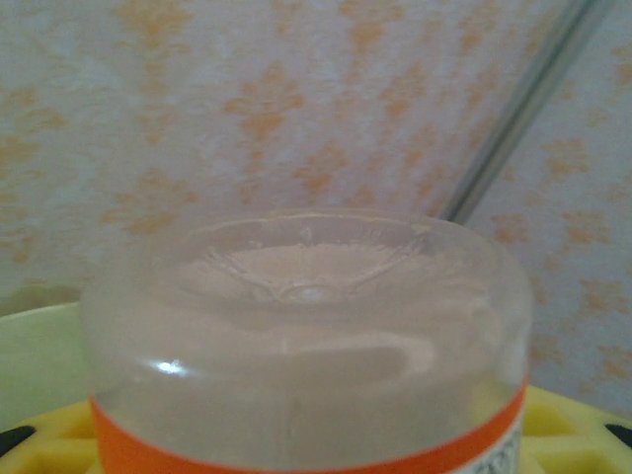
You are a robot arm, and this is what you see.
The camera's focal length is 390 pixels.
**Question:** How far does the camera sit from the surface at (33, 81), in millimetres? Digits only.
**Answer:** 155

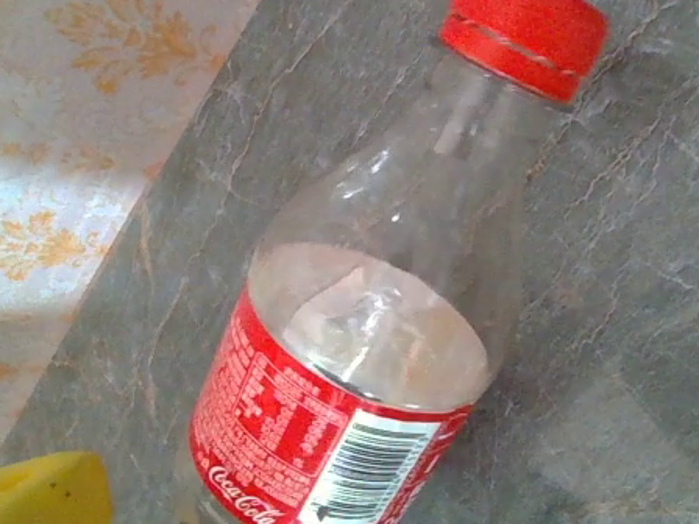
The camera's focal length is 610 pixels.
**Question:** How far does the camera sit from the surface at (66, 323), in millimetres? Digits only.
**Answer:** 400

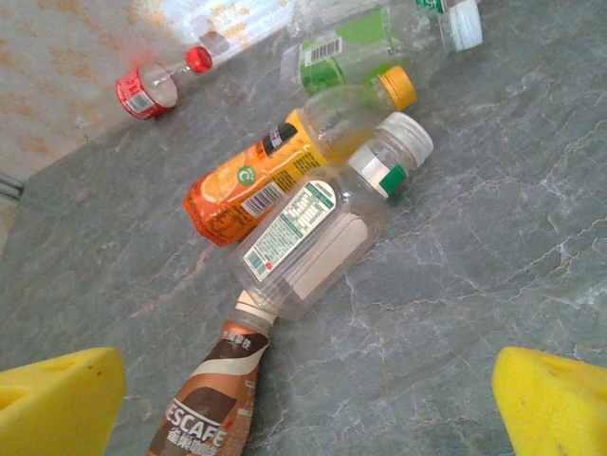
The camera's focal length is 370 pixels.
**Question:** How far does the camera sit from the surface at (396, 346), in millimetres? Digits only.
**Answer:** 242

